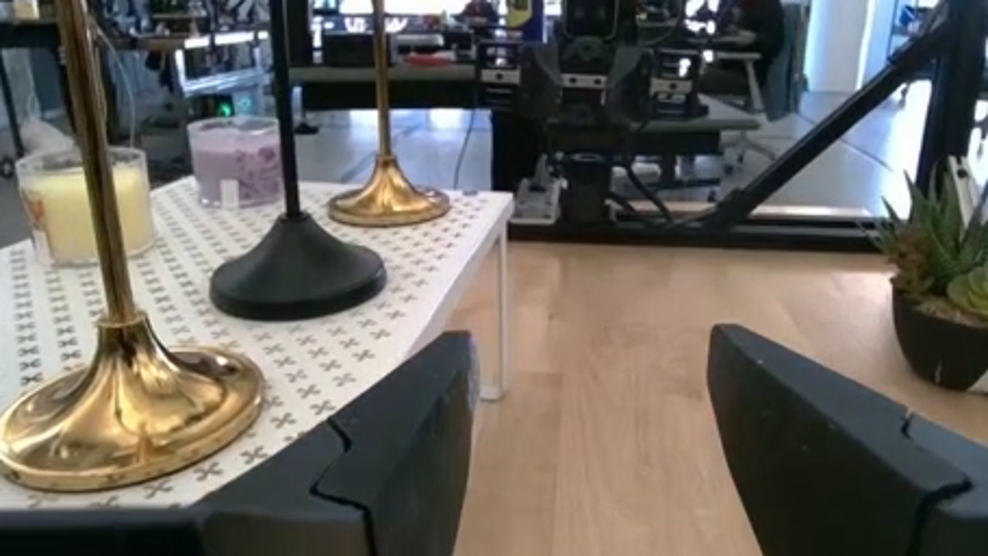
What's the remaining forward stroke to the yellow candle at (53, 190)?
18.7 centimetres

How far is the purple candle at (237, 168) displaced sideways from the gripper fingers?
16.8 centimetres left

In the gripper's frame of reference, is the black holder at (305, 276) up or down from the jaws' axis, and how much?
5.3 centimetres down

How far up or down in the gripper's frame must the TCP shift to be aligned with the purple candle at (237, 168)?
4.6 centimetres down

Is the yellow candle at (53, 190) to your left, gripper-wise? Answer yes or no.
yes

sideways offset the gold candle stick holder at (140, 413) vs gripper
10.8 centimetres left

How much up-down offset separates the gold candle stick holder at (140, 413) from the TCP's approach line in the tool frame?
5.1 centimetres down

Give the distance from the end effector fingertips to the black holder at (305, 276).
18.1 centimetres

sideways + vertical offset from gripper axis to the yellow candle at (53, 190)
21.0 centimetres left, then 3.0 centimetres down

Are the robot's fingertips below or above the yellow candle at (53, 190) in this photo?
below

